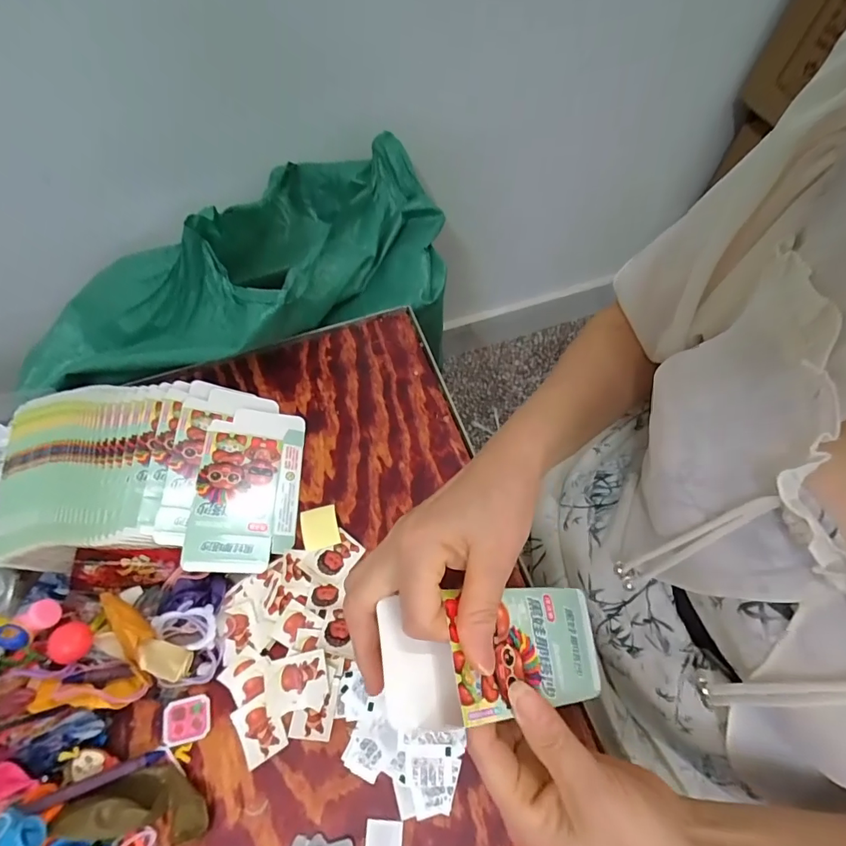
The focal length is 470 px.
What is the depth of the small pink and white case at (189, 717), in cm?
33.7
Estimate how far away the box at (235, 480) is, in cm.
40.4
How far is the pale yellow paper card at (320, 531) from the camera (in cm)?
40.3
